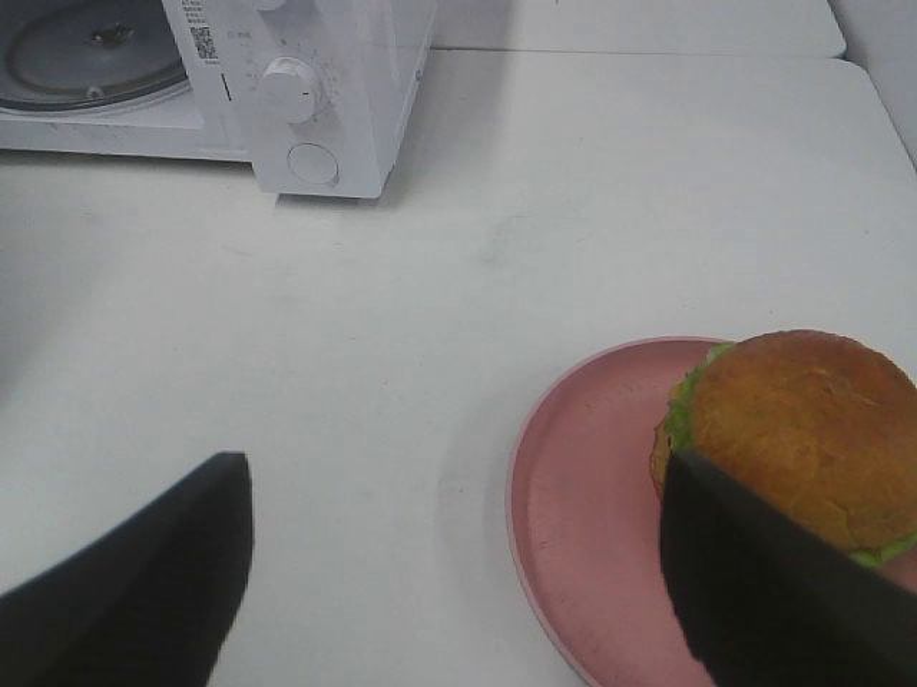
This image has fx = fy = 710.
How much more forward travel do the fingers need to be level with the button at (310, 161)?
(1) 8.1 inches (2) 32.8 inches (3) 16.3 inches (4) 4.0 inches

(3)

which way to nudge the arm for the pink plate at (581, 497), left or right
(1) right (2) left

(1)

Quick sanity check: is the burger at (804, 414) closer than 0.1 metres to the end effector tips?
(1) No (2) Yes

(1)

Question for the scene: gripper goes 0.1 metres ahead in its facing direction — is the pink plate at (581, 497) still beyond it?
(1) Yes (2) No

(1)

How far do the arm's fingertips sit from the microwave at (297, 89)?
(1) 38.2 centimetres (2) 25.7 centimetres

(1)

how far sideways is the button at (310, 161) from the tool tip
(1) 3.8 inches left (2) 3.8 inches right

(1)

